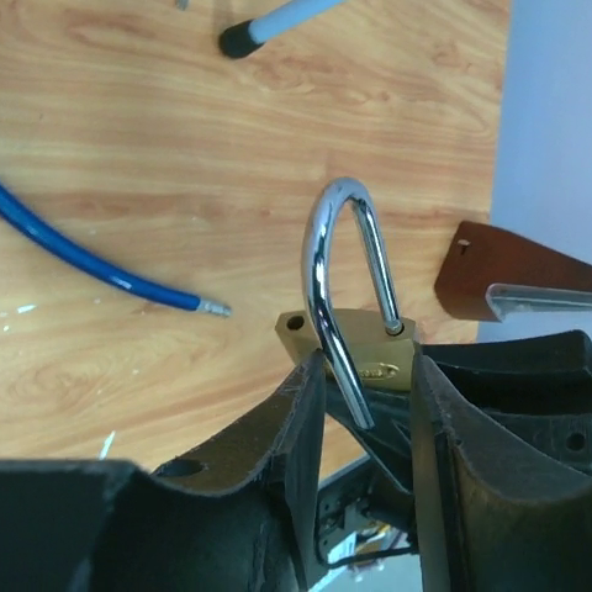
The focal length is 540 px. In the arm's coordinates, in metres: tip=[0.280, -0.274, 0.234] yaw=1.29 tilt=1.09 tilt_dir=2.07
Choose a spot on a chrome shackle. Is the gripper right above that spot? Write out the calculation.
Chrome shackle: at (343, 373)
Where the gripper would land: (25, 275)
Error right in the picture ~ 0.011 m
Error up in the picture ~ -0.010 m
Picture right, in the arm's axes = (cos(yaw), sin(yaw)) = (cos(1.29), sin(1.29)) = (0.277, 0.961)
Picture up, in the arm's axes = (-sin(yaw), cos(yaw)) = (-0.961, 0.277)
Move = error right * picture right + error up * picture up = 0.011 * (0.277, 0.961) + (-0.010) * (-0.961, 0.277) = (0.013, 0.008) m
Goal = tip + move = (0.280, -0.274) + (0.013, 0.008) = (0.293, -0.266) m
Distance to move = sqrt(0.013**2 + 0.008**2) = 0.015 m
Lined up (within 0.02 m)? 0.015 < 0.02, so yes
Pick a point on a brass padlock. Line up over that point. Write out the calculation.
Brass padlock: at (380, 350)
Where the gripper would land: (25, 275)
Error right in the picture ~ 0.047 m
Error up in the picture ~ -0.014 m
Picture right, in the arm's axes = (cos(yaw), sin(yaw)) = (cos(1.29), sin(1.29)) = (0.277, 0.961)
Picture up, in the arm's axes = (-sin(yaw), cos(yaw)) = (-0.961, 0.277)
Move = error right * picture right + error up * picture up = 0.047 * (0.277, 0.961) + (-0.014) * (-0.961, 0.277) = (0.026, 0.041) m
Goal = tip + move = (0.280, -0.274) + (0.026, 0.041) = (0.306, -0.233) m
Distance to move = sqrt(0.026**2 + 0.041**2) = 0.049 m
Lined up before moving (within 0.02 m)? 0.049 >= 0.02, so no
